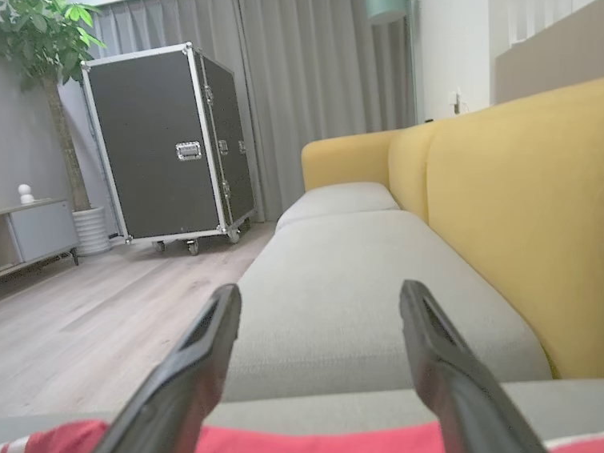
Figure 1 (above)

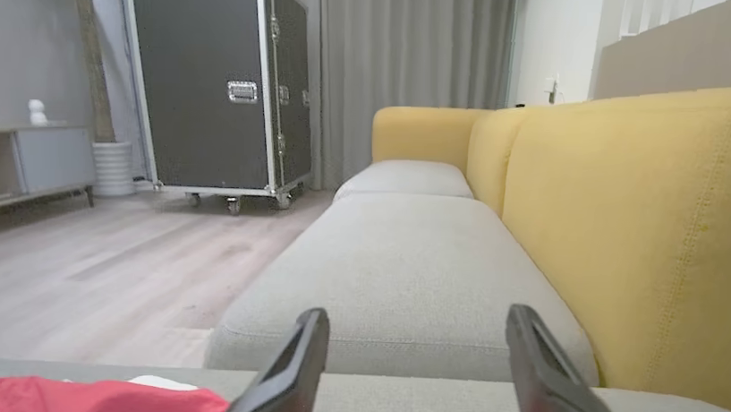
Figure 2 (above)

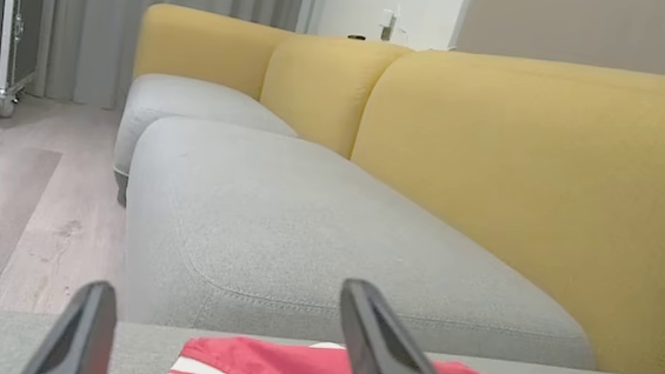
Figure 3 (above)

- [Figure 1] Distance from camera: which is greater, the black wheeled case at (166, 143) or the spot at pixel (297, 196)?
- The spot at pixel (297, 196).
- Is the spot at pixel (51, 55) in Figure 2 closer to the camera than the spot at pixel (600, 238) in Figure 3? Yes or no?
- No.
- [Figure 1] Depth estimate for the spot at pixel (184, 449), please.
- 0.2 ft.
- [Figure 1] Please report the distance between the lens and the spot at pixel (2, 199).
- 8.8 ft.
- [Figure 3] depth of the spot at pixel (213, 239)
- 2.3 ft.
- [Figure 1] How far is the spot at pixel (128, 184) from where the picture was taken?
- 8.7 ft.
